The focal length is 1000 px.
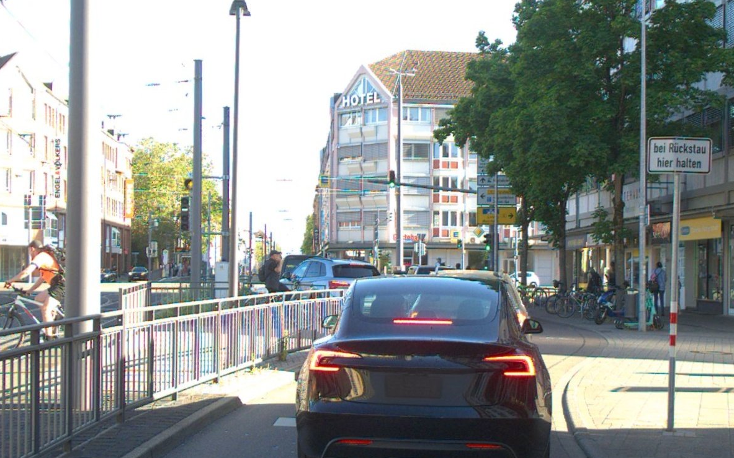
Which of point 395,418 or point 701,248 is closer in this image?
point 395,418

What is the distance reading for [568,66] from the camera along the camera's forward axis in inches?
1098

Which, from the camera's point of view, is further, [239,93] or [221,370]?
[239,93]

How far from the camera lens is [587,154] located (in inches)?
1091

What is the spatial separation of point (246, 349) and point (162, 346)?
2890 millimetres

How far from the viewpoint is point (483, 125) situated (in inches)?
1478

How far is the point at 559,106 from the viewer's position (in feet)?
91.7

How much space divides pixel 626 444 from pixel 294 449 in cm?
289

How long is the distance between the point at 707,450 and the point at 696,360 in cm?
890

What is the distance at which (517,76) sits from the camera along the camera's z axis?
31696mm

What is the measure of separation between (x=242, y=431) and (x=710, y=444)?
4.14m

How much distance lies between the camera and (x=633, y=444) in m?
8.72

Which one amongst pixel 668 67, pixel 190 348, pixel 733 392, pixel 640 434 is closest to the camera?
pixel 640 434

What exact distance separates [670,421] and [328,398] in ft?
14.8

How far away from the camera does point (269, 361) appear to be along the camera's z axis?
14222 millimetres

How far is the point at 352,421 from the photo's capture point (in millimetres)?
6552

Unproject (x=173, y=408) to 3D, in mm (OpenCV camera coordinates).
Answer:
(-1854, 1643, 9526)

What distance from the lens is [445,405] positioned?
6528 mm

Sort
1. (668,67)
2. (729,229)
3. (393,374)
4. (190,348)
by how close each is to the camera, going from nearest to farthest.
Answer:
1. (393,374)
2. (190,348)
3. (668,67)
4. (729,229)

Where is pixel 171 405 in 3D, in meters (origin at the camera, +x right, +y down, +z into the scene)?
(-1.94, 1.67, 9.88)

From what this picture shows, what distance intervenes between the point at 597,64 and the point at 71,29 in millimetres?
23590

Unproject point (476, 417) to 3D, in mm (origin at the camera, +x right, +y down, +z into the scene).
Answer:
(721, 1182, 6564)

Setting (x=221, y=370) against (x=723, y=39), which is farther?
(x=723, y=39)
